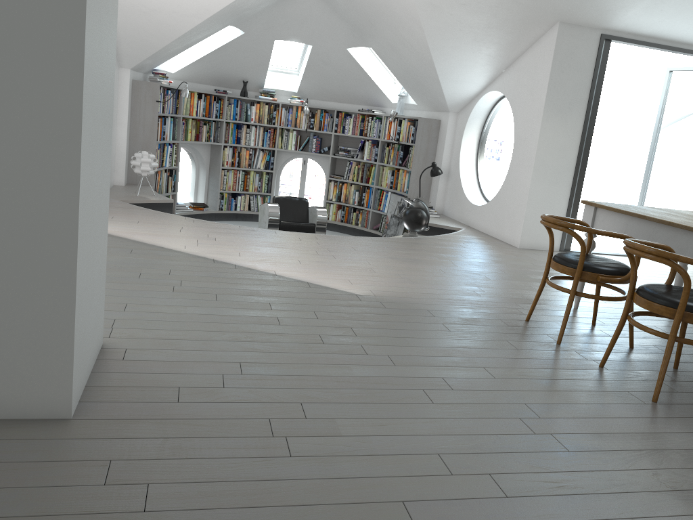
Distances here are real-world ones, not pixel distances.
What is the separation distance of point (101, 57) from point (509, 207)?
559 cm

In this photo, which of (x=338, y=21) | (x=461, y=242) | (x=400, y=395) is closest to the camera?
(x=400, y=395)

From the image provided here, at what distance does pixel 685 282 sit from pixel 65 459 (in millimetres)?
2678

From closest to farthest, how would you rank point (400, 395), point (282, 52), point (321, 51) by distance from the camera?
point (400, 395), point (321, 51), point (282, 52)

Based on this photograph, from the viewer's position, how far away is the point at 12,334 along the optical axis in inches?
78.9

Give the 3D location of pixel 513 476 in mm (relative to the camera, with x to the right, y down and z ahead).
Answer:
(584, 817, 2093)

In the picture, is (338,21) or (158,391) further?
(338,21)

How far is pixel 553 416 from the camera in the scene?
260cm

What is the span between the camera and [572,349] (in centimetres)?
351

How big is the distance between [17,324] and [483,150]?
68.9ft

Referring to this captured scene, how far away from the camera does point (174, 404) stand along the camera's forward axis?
230cm

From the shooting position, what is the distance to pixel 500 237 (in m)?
7.18

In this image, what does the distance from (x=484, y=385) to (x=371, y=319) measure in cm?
95

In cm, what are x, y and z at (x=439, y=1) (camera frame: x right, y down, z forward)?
(93, -241, 601)

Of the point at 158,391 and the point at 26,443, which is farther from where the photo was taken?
the point at 158,391

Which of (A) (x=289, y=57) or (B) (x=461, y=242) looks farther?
(A) (x=289, y=57)

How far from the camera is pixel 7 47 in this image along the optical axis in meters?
1.82

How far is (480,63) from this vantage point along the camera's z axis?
23.7 ft

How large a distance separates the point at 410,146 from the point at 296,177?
25824mm

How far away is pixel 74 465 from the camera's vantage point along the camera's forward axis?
1850 millimetres

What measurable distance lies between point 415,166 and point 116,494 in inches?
300

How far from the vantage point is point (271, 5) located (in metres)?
8.03

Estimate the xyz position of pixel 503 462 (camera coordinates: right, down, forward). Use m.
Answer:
(0.57, 0.80, 2.18)
